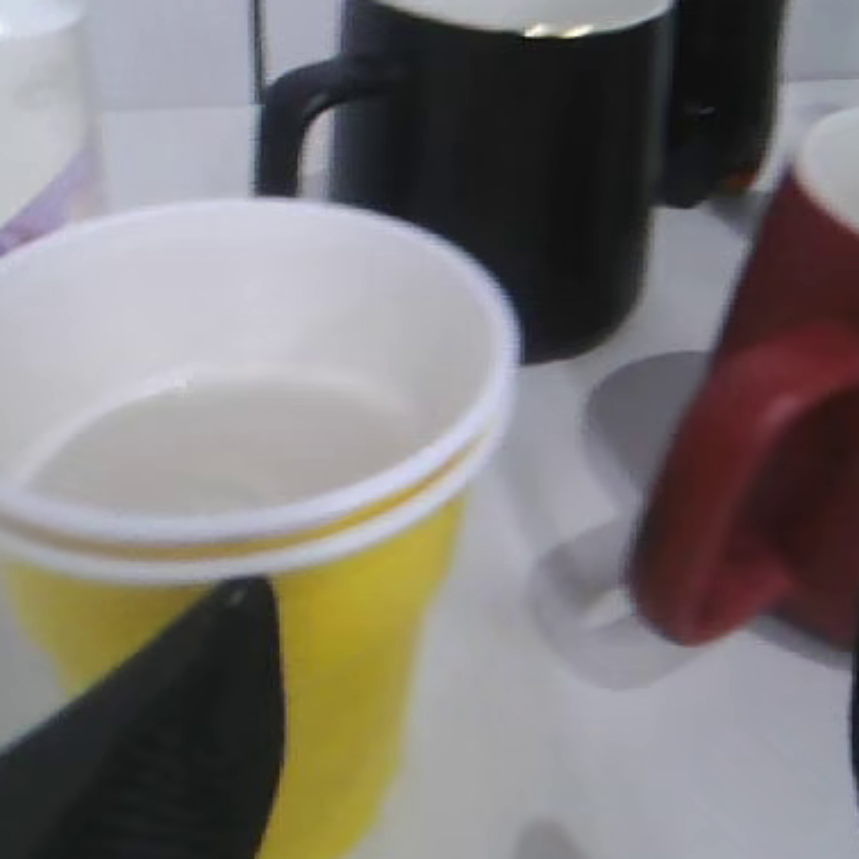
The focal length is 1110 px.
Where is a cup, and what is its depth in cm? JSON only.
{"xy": [223, 537], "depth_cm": 11.4}
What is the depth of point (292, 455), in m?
0.162
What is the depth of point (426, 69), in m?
0.247
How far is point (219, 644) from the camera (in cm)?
9.5
